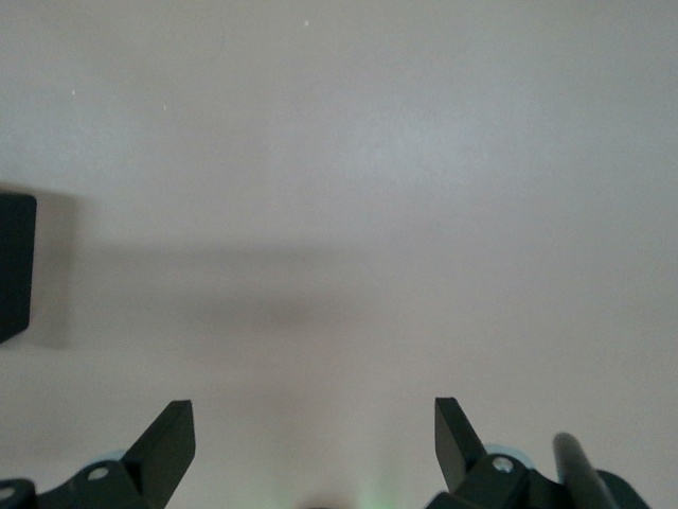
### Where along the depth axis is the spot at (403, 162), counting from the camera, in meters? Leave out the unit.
0.613

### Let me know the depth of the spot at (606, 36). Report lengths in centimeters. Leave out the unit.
57.7

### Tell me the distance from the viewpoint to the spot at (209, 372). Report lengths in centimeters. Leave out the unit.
67.3

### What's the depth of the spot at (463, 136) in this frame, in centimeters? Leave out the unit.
60.4

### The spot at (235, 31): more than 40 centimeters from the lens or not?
Yes.

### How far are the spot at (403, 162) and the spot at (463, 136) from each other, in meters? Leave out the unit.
0.096

